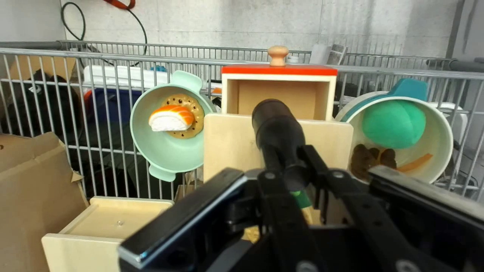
Q: how long is the orange-and-white chunk
Use a full sentence.
A: A ruler laid along the orange-and-white chunk would read about 2.3 inches.
Q: At what distance from the camera does the orange-and-white chunk appear? Use a full sentence.
A: The orange-and-white chunk appears at a camera distance of 14.1 inches.
Q: What's the minimum gripper opening that fits around the orange-and-white chunk? Use a full sentence.
A: Side to side, the width of the orange-and-white chunk is about 1.3 inches.
Q: What's the distance from my viewpoint to the mint-green bowl? Use a full sentence.
A: The range from the camera to the mint-green bowl is 15.7 inches.
Q: How distant is the cardboard box at x=42, y=200 from the mint-green bowl at x=174, y=155? Use a full sentence.
A: The direct distance between the mint-green bowl at x=174, y=155 and the cardboard box at x=42, y=200 works out to 8.2 inches.
